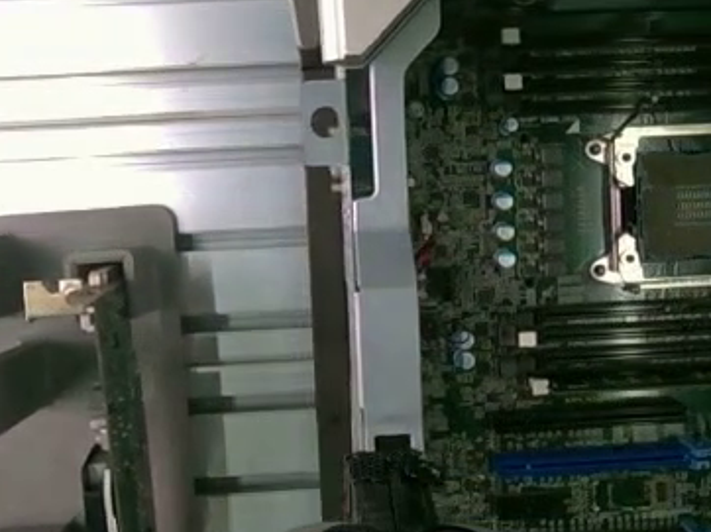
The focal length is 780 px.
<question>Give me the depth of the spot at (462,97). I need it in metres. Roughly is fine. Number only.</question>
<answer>0.35</answer>
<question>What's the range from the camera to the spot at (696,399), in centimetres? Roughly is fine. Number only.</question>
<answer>36</answer>
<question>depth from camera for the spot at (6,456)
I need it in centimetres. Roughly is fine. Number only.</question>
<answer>37</answer>
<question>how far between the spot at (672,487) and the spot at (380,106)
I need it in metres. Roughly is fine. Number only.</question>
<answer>0.25</answer>
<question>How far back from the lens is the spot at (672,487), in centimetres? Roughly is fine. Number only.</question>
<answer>37</answer>
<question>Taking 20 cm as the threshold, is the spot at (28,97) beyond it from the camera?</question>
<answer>Yes</answer>
